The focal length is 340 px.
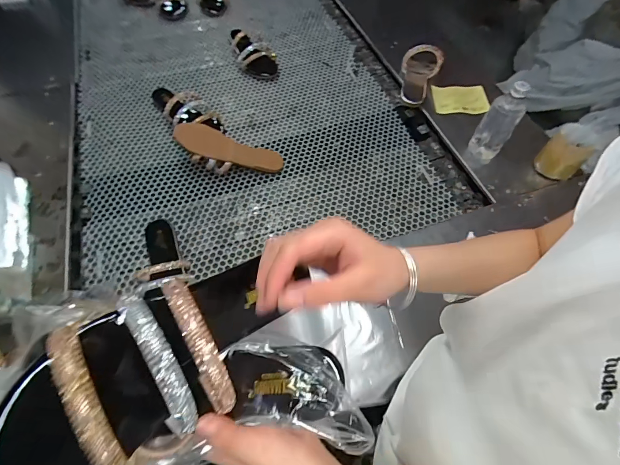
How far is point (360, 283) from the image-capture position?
24.7 centimetres

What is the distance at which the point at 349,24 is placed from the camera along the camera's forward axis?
1.08 metres

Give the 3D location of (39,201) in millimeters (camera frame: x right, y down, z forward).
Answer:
(-576, -66, 716)

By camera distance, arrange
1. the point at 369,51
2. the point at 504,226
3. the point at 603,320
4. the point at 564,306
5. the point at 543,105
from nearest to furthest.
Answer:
1. the point at 603,320
2. the point at 564,306
3. the point at 504,226
4. the point at 369,51
5. the point at 543,105

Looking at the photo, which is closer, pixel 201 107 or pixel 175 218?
pixel 175 218

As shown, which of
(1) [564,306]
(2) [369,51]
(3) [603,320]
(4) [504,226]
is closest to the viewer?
(3) [603,320]

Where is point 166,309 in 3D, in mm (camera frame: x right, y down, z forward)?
(-90, 48, 210)

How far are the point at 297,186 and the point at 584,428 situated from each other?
66.7 cm

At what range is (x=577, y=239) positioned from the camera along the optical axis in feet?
0.85

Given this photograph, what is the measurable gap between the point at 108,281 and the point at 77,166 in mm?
319

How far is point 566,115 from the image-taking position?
1.65 meters

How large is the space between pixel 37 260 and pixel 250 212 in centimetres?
41.1

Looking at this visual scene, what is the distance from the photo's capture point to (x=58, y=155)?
76.6 cm

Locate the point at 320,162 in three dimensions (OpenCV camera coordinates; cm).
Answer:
(2.5, -17.0, 81.7)

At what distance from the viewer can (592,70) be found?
154.6 cm

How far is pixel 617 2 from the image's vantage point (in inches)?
56.07

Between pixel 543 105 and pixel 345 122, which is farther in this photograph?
pixel 543 105

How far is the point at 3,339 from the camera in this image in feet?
1.92

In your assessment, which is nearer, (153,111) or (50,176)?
(50,176)

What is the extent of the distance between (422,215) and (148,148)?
67.8 cm

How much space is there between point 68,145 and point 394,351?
849mm

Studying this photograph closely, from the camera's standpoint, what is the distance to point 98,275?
659mm

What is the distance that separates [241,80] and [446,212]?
0.68 meters
